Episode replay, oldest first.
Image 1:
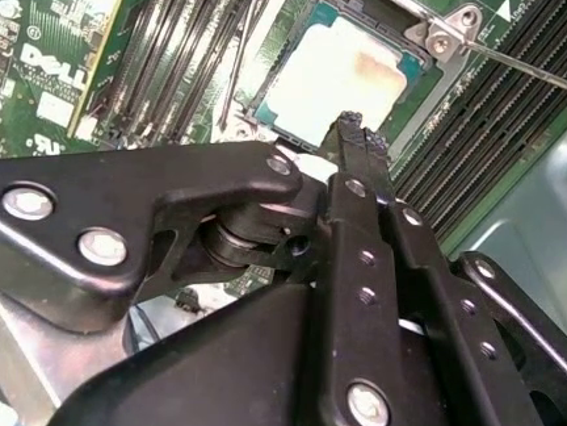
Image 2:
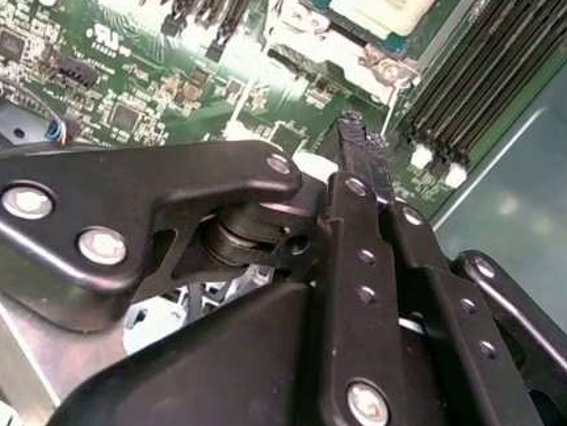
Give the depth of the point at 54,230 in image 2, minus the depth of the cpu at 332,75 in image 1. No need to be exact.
-12 cm.
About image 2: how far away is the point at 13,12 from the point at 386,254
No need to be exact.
Approximately 22 cm.
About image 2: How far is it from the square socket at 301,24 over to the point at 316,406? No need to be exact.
Approximately 19 cm.
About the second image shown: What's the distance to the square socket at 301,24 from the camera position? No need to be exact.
Approximately 22 cm.
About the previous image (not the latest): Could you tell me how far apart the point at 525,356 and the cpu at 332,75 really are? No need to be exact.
Approximately 12 cm.
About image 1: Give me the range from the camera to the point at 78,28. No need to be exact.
Approximately 20 cm.
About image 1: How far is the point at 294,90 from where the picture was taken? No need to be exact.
Approximately 20 cm.
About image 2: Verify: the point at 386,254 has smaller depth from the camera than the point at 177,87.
Yes.
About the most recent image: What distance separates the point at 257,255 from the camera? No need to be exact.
Approximately 11 cm.
